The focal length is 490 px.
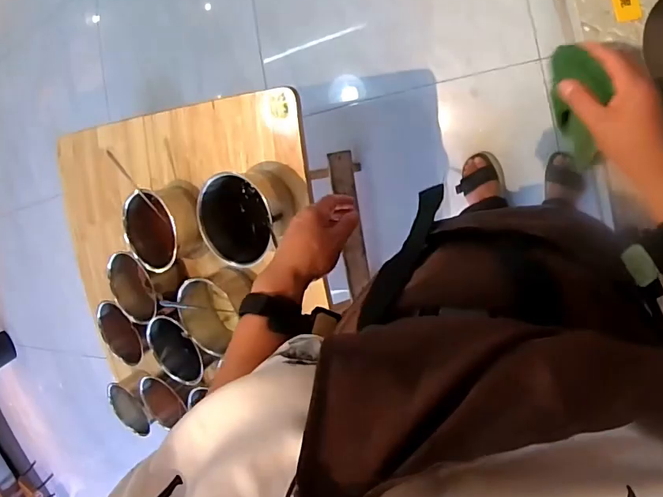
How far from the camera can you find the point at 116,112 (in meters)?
1.797

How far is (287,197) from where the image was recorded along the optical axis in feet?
2.879

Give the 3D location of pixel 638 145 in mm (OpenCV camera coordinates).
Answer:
(247, -80, 332)

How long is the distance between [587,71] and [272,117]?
0.594 m

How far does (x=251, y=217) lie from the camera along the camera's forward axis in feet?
2.977

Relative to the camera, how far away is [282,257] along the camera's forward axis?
492 mm

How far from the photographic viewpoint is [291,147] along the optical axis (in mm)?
850

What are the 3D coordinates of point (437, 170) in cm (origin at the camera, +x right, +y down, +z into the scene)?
(28.6, -21.1, 127.9)

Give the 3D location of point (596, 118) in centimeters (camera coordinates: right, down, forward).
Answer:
(21.8, -10.6, 35.0)

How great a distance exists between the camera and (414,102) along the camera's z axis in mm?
1264

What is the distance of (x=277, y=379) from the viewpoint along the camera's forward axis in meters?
0.226

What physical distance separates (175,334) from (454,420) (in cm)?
92.0

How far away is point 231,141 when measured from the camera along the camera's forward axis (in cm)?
90.1

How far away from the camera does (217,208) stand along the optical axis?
34.25 inches
